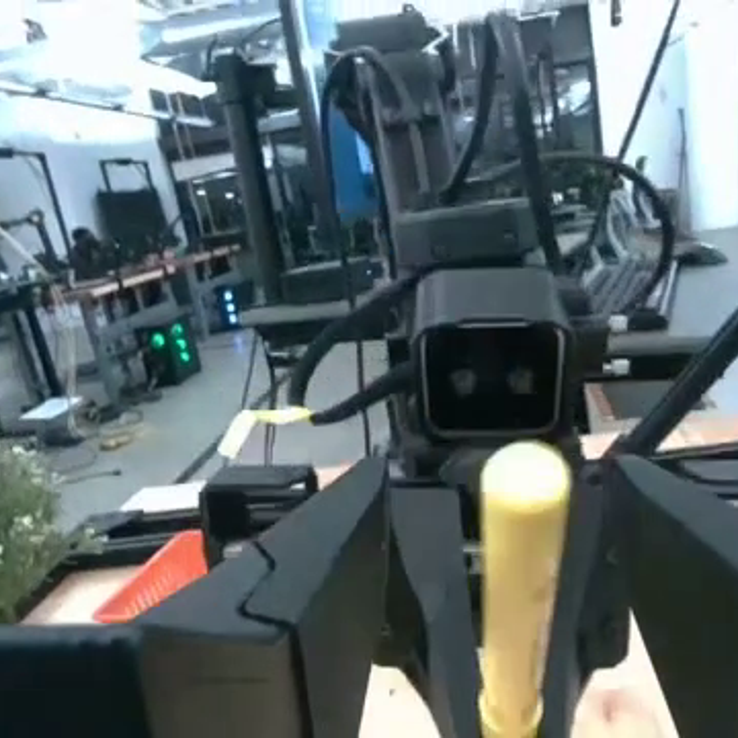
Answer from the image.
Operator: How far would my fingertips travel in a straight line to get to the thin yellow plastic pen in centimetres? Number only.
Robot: 2.1
